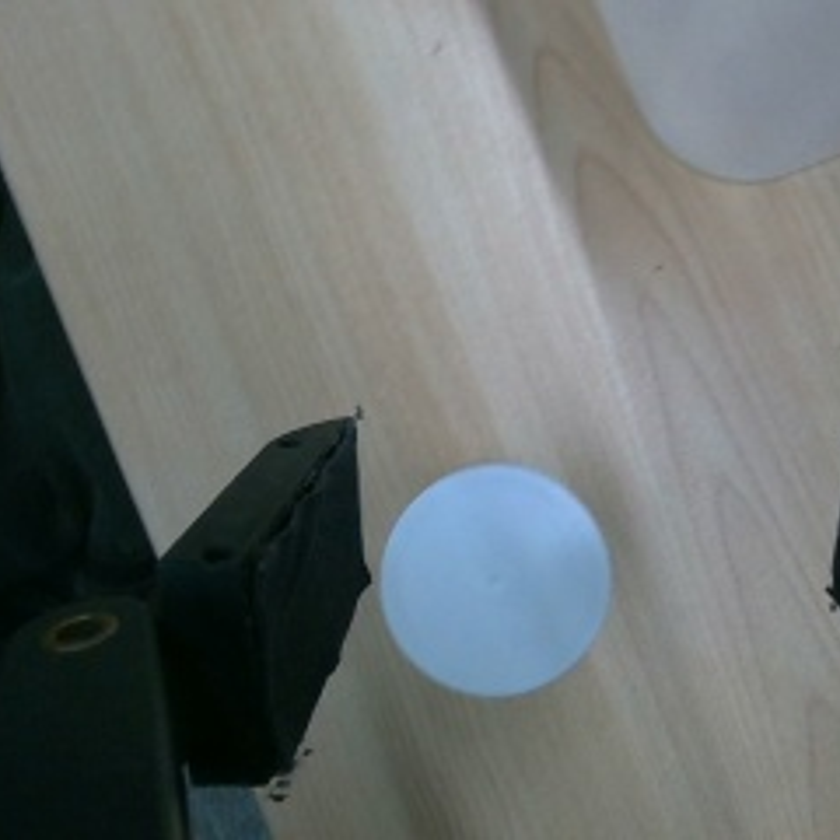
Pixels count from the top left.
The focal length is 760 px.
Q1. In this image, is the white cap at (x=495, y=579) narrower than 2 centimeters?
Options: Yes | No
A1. No

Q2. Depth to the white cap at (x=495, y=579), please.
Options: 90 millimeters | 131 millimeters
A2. 131 millimeters

